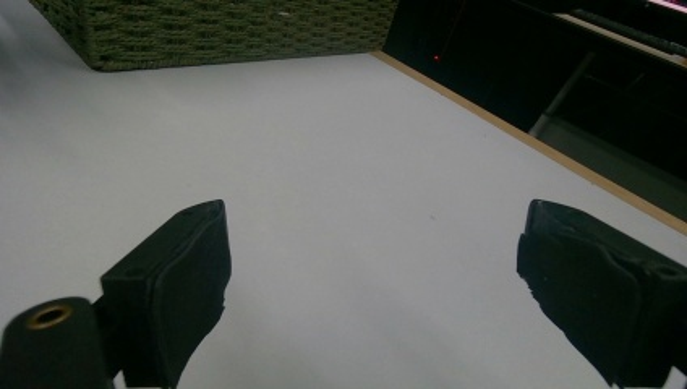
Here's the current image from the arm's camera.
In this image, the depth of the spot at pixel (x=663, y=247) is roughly 31.3cm.
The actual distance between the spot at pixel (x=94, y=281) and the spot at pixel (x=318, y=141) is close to 18.1cm.
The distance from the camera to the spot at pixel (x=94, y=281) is 15.2cm.
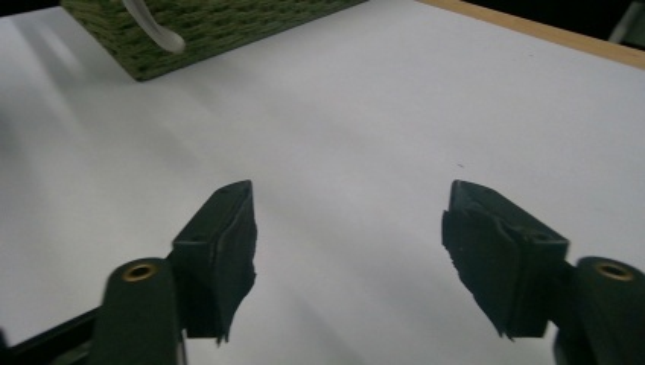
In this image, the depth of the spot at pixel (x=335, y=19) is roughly 39.0cm.
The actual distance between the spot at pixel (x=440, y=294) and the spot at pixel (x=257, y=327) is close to 8.8cm.
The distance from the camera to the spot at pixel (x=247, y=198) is 8.8cm.
